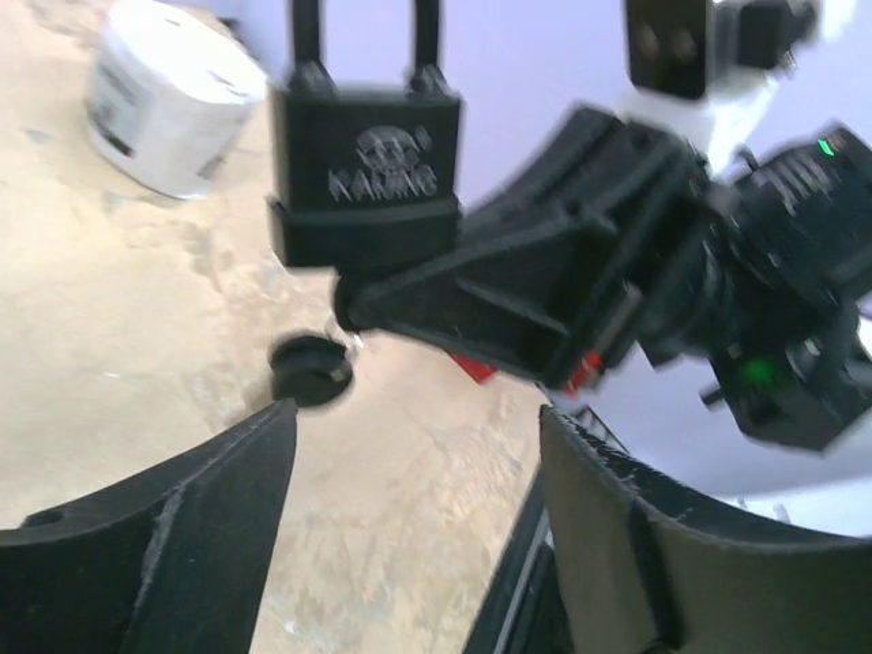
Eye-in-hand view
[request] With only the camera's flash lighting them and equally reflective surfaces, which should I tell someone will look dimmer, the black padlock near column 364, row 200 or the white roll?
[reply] the white roll
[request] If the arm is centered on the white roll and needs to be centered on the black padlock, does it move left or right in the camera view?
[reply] right
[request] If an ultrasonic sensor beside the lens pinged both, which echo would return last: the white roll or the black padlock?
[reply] the white roll
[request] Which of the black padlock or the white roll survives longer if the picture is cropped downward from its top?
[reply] the black padlock
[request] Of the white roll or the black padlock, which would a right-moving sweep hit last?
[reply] the black padlock
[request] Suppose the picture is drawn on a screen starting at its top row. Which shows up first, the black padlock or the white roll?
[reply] the white roll
